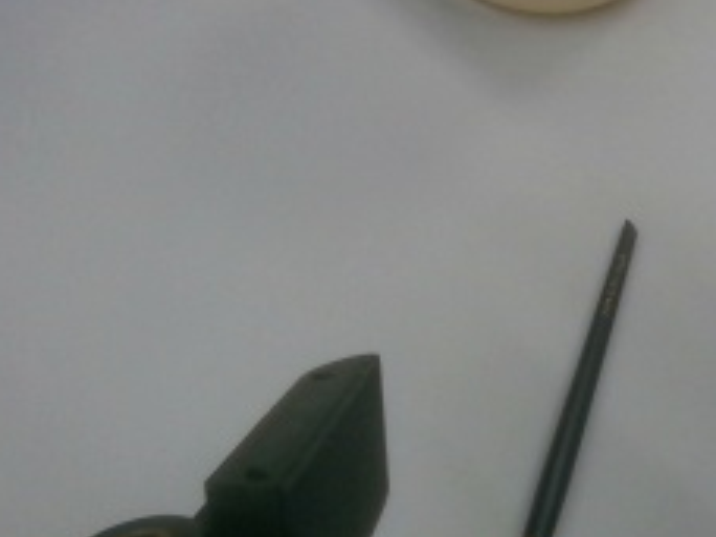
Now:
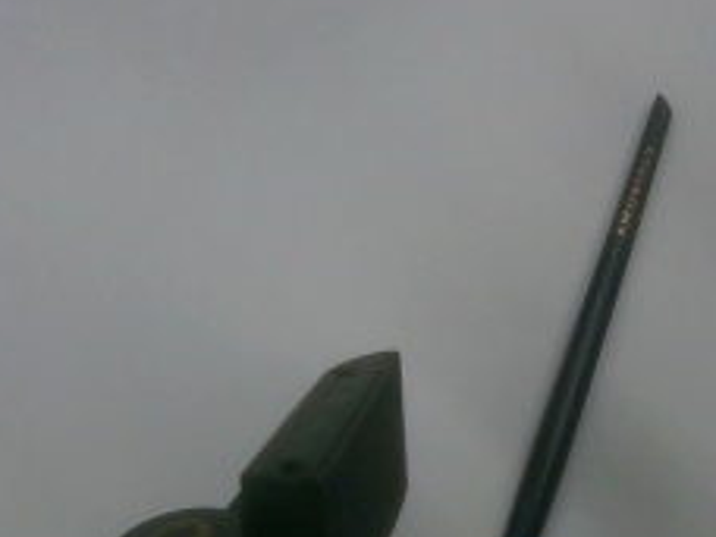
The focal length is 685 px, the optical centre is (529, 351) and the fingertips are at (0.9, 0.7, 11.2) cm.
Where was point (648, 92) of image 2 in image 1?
[619, 218]
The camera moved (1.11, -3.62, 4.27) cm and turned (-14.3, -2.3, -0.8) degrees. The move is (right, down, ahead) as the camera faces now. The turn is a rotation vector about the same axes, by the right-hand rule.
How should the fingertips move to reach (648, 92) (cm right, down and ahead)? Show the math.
Same point in image 1: (619, 218)
Lens distortion: small
With the camera's turn undone = (619, 218) rotated by (14.3, 2.3, 0.8) degrees = (660, 27)
Parallax in y = 27 - 92 = -65 px
Pixels from centre = 27 - 351 = -324 px
Depth = (focal length * move down - pixels from centre * move ahead) / parallax = (685 * (-3.62) - (-324) * 4.27) / (-65) = (-2479.7 - (-1383.48)) / (-65) = -1096.22 / (-65) = 16.9 cm
Right of the camera = (x - centre x) * depth / focal length = (648 - 529) * 16.9 / 685 = 2.9 cm
Down from the camera = (y - centre y) * depth / focal length = (92 - 351) * 16.9 / 685 = -6.4 cm
From the fingertips = (right, down, depth) - fingertips = (2.9, -6.4, 16.9) - (0.9, 0.7, 11.2) = (2.0, -7.1, 5.7) cm
Between the fingers? no
